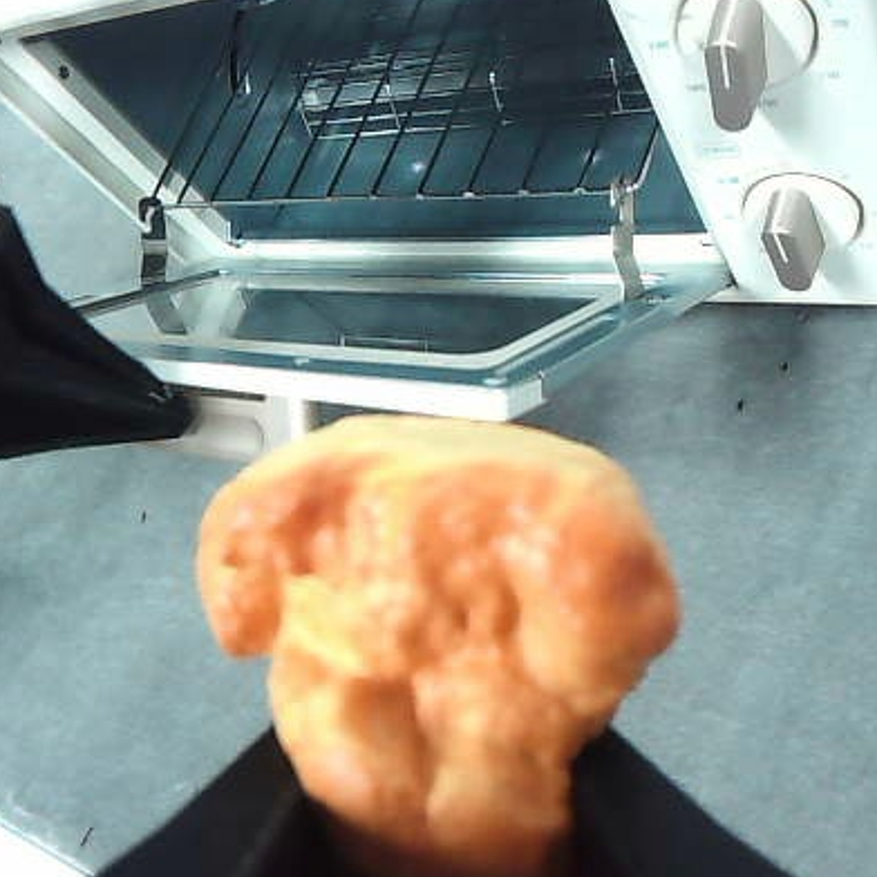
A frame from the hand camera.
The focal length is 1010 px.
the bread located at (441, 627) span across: 1.5 inches
